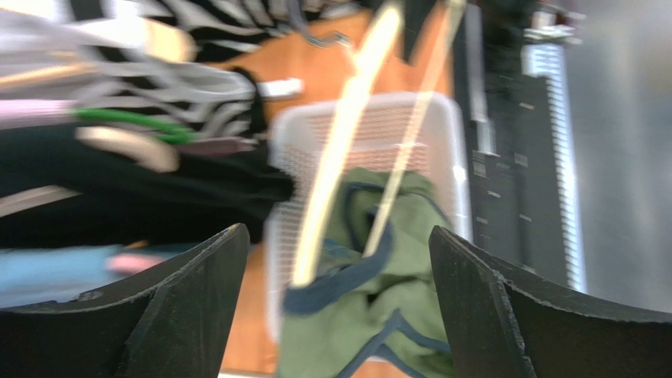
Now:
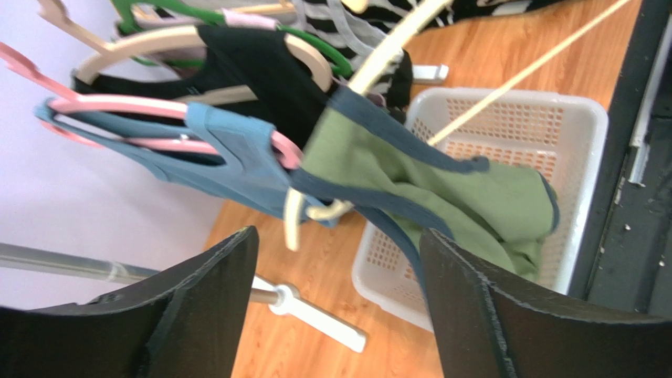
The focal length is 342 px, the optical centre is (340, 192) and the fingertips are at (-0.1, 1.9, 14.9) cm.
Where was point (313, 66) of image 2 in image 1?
[139, 154]
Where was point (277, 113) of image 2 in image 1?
[114, 200]
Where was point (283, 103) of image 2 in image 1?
[120, 193]
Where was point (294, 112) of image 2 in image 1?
[138, 198]
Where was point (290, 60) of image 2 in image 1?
[98, 155]
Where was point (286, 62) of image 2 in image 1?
[93, 159]
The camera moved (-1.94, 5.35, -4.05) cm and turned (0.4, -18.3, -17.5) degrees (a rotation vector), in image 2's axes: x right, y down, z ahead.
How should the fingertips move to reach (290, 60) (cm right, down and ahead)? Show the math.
Match in image 1: (98, 155)
Lens distortion: small
Corrected for the turn = (98, 155) rotated by (-0.4, 18.3, 17.5) degrees = (252, 117)
Shift in y = 117 - 60 = 57 px
Pixels from centre = 117 - 192 = -75 px
Depth = (focal length * move down - pixels from centre * move ahead) / shift = (342 * 5.35 - (-75) * (-4.05)) / 57 = (1829.7 - 303.75) / 57 = 1525.95 / 57 = 26.8 cm
Right of the camera = (x - centre x) * depth / focal length = (290 - 340) * 26.8 / 342 = -3.9 cm
Down from the camera = (y - centre y) * depth / focal length = (60 - 192) * 26.8 / 342 = -10.3 cm
Offset = (right, down, depth) - fingertips = (-3.9, -10.3, 26.8) - (-0.1, 1.9, 14.9) = (-3.8, -12.2, 11.9) cm
Between the fingers? no
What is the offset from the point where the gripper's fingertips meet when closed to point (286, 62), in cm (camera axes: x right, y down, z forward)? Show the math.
Match in image 1: (93, 159)
Lens distortion: small
Corrected for the turn = (93, 159) rotated by (-0.4, 18.3, 17.5) degrees = (248, 119)
Shift in y = 119 - 62 = 57 px
Pixels from centre = 119 - 192 = -73 px
Depth = (focal length * move down - pixels from centre * move ahead) / shift = (342 * 5.35 - (-73) * (-4.05)) / 57 = (1829.7 - 295.65) / 57 = 1534.05 / 57 = 26.9 cm
Right of the camera = (x - centre x) * depth / focal length = (286 - 340) * 26.9 / 342 = -4.2 cm
Down from the camera = (y - centre y) * depth / focal length = (62 - 192) * 26.9 / 342 = -10.2 cm
Offset = (right, down, depth) - fingertips = (-4.2, -10.2, 26.9) - (-0.1, 1.9, 14.9) = (-4.1, -12.1, 12.0) cm
Between the fingers? no
